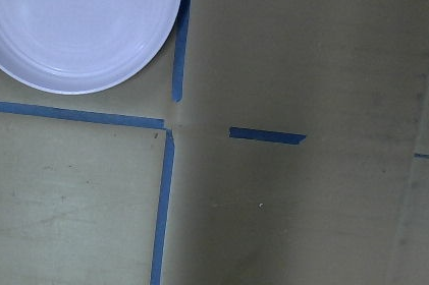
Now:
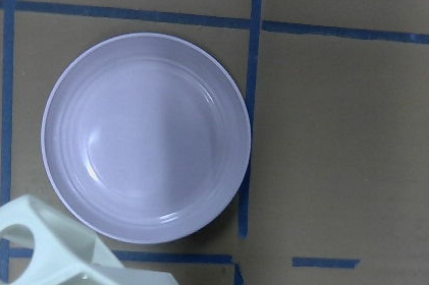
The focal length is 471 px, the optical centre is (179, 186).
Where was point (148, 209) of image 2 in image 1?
[72, 61]
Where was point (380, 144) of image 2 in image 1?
[339, 2]
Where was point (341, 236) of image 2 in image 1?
[286, 107]
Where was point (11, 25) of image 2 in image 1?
out of view
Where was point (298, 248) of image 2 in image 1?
[236, 118]
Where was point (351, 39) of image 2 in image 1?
out of view
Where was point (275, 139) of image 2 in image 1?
out of view
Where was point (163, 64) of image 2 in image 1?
out of view
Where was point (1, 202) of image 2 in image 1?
out of view
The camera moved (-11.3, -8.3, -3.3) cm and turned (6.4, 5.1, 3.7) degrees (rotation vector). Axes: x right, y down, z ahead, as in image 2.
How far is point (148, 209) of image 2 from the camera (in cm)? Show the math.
In image 1: (72, 61)
Lens distortion: small
Without the rotation = (72, 61) rotated by (-6.4, -5.1, -3.7) degrees = (24, 122)
Parallax in x = 24 - 148 = -124 px
Pixels from centre = 24 - 179 = -155 px
Depth = (focal length * move right - pixels from centre * move ahead) / parallax = (471 * (-11.3) - (-155) * (-3.3)) / (-124) = (-5322.3 - 511.5) / (-124) = -5833.8 / (-124) = 47.0 cm
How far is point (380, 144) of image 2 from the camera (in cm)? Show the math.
In image 1: (339, 2)
Lens distortion: small
Without the rotation = (339, 2) rotated by (-6.4, -5.1, -3.7) degrees = (279, 56)
Parallax in x = 279 - 380 = -101 px
Pixels from centre = 279 - 179 = 100 px
Depth = (focal length * move right - pixels from centre * move ahead) / parallax = (471 * (-11.3) - 100 * (-3.3)) / (-101) = (-5322.3 - (-330)) / (-101) = -4992.3 / (-101) = 49.4 cm
